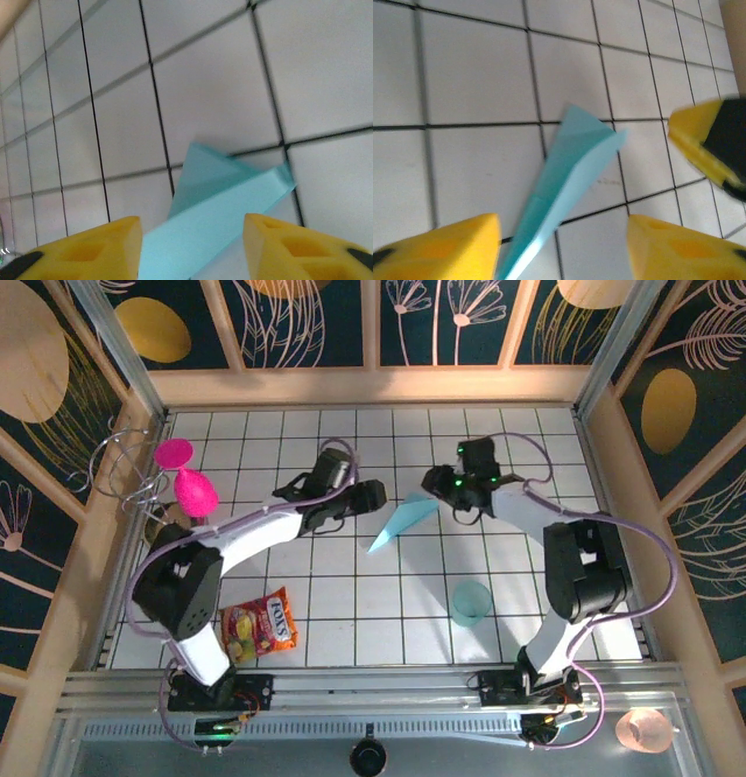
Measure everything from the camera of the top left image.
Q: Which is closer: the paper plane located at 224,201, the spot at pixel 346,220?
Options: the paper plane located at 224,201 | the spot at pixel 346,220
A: the spot at pixel 346,220
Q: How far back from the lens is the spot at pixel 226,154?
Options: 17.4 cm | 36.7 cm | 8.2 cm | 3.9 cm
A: 17.4 cm
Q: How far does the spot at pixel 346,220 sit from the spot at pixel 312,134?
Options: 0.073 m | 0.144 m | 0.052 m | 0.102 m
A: 0.052 m
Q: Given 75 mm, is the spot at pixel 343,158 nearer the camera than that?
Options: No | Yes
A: No
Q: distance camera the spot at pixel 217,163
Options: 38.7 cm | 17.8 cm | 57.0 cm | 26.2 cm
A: 17.8 cm
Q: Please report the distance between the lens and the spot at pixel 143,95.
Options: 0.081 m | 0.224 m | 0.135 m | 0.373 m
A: 0.224 m
